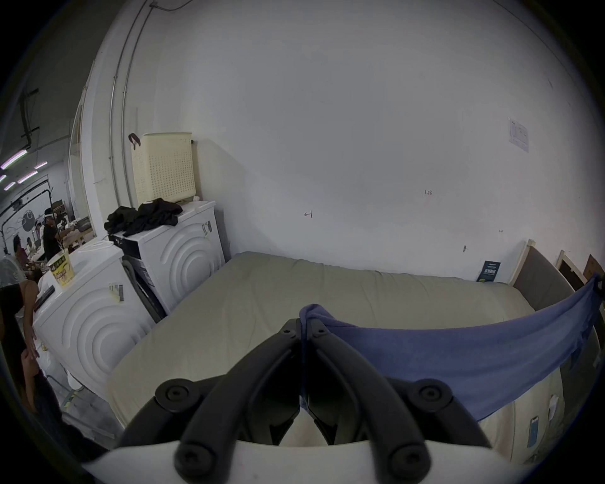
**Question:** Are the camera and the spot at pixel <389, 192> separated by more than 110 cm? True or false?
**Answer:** False.

